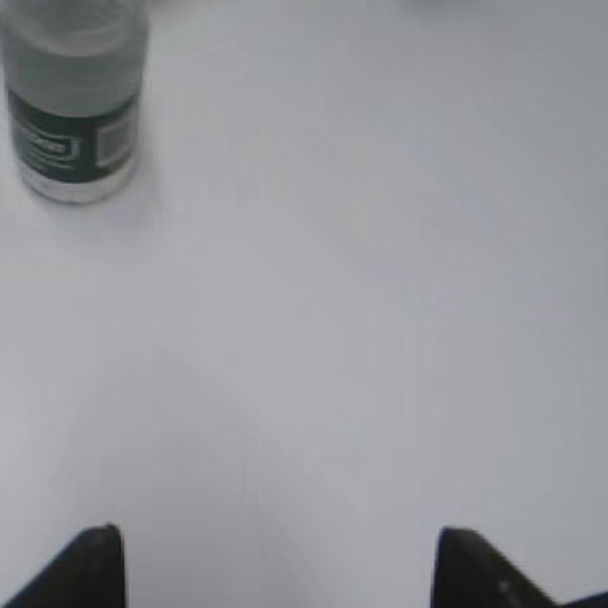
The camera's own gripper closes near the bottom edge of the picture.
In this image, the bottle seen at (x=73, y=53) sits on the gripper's left.
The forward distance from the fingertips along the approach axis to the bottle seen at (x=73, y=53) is 224 mm.
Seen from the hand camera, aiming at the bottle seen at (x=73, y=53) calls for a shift up.
